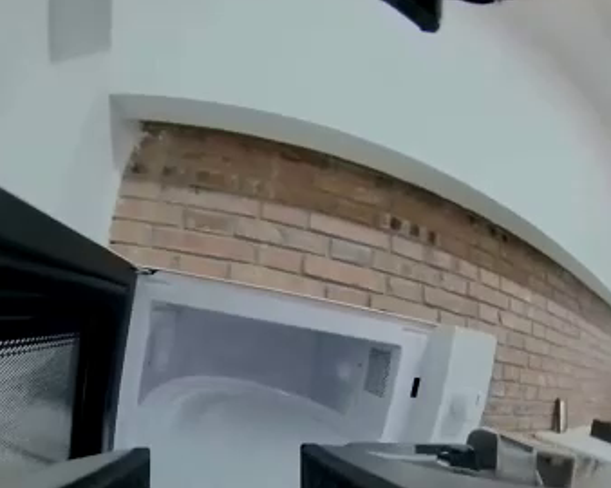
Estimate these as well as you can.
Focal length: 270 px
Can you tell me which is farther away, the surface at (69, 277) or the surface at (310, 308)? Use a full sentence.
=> Between the surface at (69, 277) and the surface at (310, 308), the one lying at greater depth is the surface at (310, 308).
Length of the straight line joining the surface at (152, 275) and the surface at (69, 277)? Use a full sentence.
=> The distance from the surface at (152, 275) to the surface at (69, 277) is 0.117 m.
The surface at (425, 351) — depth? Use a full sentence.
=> From the lens, the surface at (425, 351) is about 0.304 m away.
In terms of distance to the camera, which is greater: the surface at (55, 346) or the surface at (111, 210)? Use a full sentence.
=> When the surface at (55, 346) and the surface at (111, 210) are compared by camera distance, the farther is the surface at (111, 210).
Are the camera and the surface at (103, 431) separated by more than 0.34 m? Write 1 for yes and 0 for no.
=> 0
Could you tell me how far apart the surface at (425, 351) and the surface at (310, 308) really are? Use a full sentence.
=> Measured in 3D, the distance from the surface at (425, 351) to the surface at (310, 308) is 0.153 m.
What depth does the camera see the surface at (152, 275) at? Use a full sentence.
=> The camera sees the surface at (152, 275) at a depth of 0.228 m.
